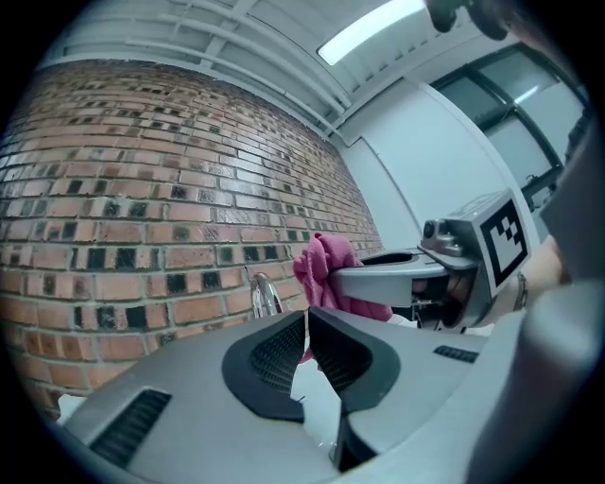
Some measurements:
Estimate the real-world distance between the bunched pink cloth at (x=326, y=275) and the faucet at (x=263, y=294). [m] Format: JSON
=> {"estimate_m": 0.115}
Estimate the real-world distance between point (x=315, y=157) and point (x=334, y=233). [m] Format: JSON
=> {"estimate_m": 0.677}
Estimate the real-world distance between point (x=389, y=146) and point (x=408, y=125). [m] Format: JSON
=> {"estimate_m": 0.325}
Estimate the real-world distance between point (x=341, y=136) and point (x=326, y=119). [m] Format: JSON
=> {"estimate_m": 0.372}
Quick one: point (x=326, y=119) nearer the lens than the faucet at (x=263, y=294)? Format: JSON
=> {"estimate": false}
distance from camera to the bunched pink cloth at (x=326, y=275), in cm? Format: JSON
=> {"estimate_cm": 13.0}
